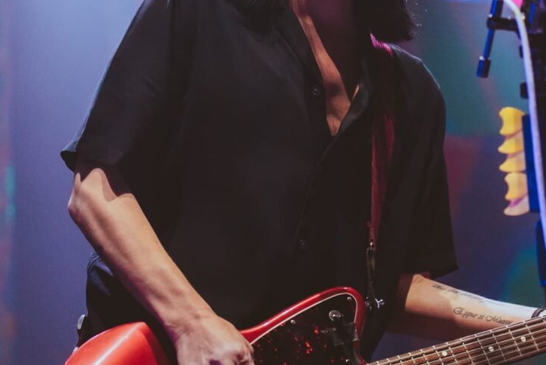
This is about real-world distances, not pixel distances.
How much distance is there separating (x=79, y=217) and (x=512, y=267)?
14.1 ft

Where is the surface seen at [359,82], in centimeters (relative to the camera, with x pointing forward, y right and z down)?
(269, 22, -26)

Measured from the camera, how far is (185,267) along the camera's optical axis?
2.36 metres

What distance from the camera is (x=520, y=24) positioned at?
1.83 meters

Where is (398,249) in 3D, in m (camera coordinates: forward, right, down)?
(2.62, 0.32, 0.17)

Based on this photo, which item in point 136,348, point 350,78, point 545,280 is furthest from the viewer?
point 350,78

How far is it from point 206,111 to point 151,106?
0.43 feet

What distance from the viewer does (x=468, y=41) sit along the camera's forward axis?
652 centimetres

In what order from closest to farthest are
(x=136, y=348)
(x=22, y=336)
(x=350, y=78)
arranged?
1. (x=136, y=348)
2. (x=350, y=78)
3. (x=22, y=336)

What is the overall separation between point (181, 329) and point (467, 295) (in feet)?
2.90

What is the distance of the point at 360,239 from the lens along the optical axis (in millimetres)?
2536

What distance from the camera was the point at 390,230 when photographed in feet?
8.64

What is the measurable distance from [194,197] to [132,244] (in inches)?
8.2

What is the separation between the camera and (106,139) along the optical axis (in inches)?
92.5

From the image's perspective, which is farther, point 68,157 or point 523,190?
point 68,157

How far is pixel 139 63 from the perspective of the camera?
7.88ft

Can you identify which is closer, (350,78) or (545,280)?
(545,280)

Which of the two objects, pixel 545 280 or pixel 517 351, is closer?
pixel 545 280

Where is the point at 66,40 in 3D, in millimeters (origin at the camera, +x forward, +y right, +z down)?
(5954, -1136, -792)

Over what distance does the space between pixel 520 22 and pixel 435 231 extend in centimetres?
102

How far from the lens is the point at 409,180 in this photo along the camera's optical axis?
106 inches

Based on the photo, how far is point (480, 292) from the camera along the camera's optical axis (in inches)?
239

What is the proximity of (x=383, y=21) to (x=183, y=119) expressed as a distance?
29.8 inches
